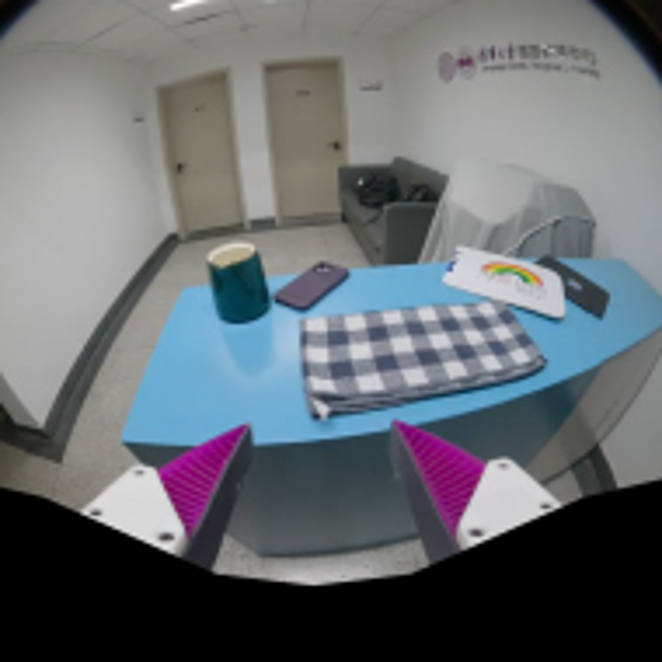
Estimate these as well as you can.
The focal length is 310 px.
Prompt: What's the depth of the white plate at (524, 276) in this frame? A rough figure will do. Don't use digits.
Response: Twenty-four inches.

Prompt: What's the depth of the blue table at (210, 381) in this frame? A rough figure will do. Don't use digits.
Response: Sixteen inches.

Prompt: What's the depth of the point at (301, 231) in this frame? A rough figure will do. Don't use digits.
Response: One hundred thirty-six inches.

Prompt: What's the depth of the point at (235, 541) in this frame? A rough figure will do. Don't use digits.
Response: Thirty-six inches.

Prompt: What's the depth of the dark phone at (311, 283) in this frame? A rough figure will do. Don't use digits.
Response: Twenty-four inches.

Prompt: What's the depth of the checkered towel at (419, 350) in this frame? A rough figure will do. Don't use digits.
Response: Seventeen inches.

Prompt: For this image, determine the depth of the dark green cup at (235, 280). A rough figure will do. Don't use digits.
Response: Nineteen inches.

